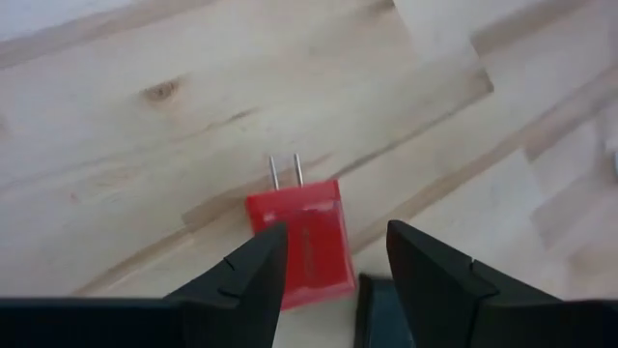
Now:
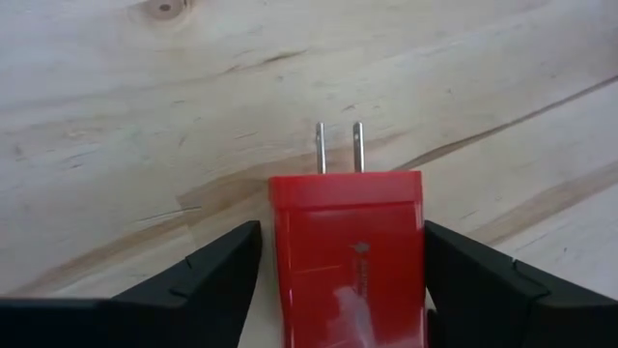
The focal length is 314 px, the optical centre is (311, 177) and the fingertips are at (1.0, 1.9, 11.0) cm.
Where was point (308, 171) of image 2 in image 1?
[269, 188]
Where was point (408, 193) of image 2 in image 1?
[332, 195]
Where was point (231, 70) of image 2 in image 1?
[209, 126]
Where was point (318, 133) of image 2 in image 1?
[270, 163]
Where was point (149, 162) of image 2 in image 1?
[161, 195]
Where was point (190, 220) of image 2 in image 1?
[191, 230]
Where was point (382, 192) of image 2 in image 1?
[312, 195]
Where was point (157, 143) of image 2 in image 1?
[164, 182]
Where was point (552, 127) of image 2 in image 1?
[433, 139]
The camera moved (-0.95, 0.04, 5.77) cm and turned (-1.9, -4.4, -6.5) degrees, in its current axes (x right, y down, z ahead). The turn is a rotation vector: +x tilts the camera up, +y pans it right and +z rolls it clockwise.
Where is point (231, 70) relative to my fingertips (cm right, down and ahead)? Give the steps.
Match in image 1: (209, 126)
Lens distortion: small
With the camera's turn undone = (209, 126) rotated by (1.9, 4.4, 6.5) degrees = (241, 107)
Parallax in y = 107 - 70 = 37 px
Pixels from centre = 107 - 177 = -70 px
Depth = (focal length · move down - pixels from centre · move ahead) / parallax = (314 · 0.04 - (-70) · 5.77) / 37 = (12.56 - (-403.9)) / 37 = 416.46 / 37 = 11.3 cm
Right of the camera = (x - centre x) · depth / focal length = (231 - 311) · 11.3 / 314 = -2.9 cm
Down from the camera = (y - centre y) · depth / focal length = (70 - 177) · 11.3 / 314 = -3.9 cm
From the fingertips = (right, down, depth) - fingertips = (-2.9, -3.9, 11.3) - (1.0, 1.9, 11.0) = (-3.9, -5.8, 0.3) cm
Between the fingers? no
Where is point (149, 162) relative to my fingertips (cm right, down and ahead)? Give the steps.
Match in image 1: (161, 195)
Lens distortion: small
With the camera's turn undone = (161, 195) rotated by (1.9, 4.4, 6.5) degrees = (189, 169)
Parallax in x = 189 - 149 = 40 px
Pixels from centre = 189 - 311 = -122 px
Depth = (focal length · move right - pixels from centre · move ahead) / parallax = (314 · (-0.95) - (-122) · 5.77) / 40 = (-298.3 - (-703.94)) / 40 = 405.64 / 40 = 10.1 cm
Right of the camera = (x - centre x) · depth / focal length = (149 - 311) · 10.1 / 314 = -5.2 cm
Down from the camera = (y - centre y) · depth / focal length = (162 - 177) · 10.1 / 314 = -0.5 cm
From the fingertips = (right, down, depth) - fingertips = (-5.2, -0.5, 10.1) - (1.0, 1.9, 11.0) = (-6.2, -2.4, -0.9) cm
Between the fingers? no
